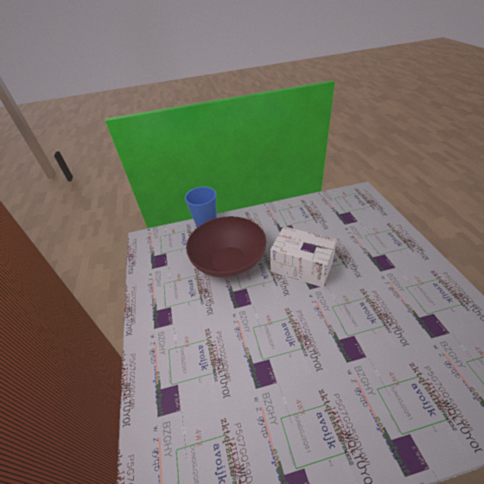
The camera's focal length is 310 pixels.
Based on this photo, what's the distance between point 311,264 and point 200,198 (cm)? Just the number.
37
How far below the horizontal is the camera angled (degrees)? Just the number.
44
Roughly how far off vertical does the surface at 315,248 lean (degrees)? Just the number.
90
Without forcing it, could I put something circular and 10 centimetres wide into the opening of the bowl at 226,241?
Yes.
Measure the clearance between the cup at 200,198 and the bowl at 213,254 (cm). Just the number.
2
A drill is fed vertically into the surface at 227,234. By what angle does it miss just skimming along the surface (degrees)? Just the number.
49
